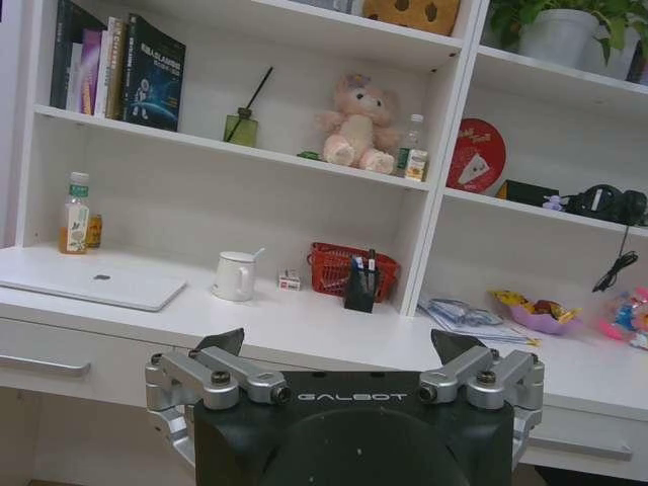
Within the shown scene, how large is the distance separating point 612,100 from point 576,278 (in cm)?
55.7

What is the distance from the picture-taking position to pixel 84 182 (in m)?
0.97

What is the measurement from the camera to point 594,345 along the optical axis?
1.11 metres

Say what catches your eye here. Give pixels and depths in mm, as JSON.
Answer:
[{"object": "table", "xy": [304, 318], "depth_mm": 867}, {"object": "red basket", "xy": [330, 271], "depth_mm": 1074}, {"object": "white mug", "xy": [235, 274], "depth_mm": 870}]

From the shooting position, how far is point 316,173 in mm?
1189

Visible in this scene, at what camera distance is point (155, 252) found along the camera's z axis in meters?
1.17

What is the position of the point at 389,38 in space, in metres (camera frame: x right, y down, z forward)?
(0.171, -0.508, 0.962)

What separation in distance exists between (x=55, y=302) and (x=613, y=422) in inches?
40.95

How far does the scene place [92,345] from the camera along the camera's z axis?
663 mm

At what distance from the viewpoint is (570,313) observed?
1.10 meters

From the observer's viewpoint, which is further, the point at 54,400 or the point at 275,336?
the point at 54,400

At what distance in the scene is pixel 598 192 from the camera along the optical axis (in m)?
1.06

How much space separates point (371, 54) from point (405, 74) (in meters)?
0.14

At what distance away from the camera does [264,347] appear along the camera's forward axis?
26.86 inches

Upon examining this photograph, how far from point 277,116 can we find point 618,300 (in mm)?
1209

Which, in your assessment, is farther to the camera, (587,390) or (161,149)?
(161,149)

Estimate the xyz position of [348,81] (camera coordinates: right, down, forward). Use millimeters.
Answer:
(82, -461, 1102)

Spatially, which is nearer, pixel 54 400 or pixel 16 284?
pixel 16 284
